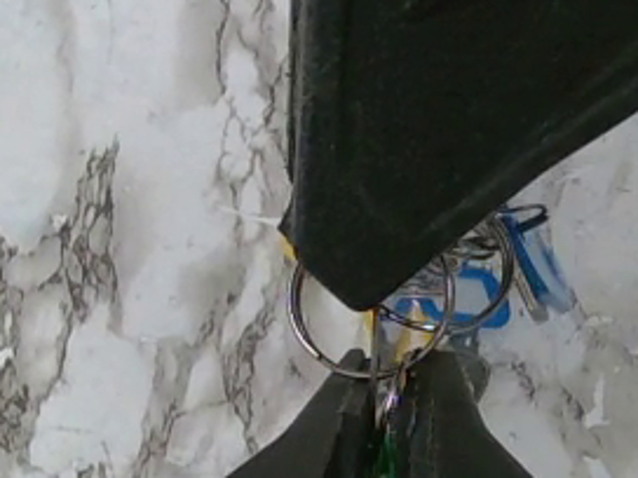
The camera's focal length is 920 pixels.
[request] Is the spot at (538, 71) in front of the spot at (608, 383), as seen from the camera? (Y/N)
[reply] Y
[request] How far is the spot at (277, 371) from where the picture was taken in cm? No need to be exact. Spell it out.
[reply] thirty-four centimetres
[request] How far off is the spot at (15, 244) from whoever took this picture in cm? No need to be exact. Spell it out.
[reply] thirty-seven centimetres
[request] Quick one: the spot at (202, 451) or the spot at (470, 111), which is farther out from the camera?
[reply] the spot at (202, 451)
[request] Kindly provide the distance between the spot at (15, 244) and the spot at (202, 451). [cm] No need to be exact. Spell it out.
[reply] eleven centimetres
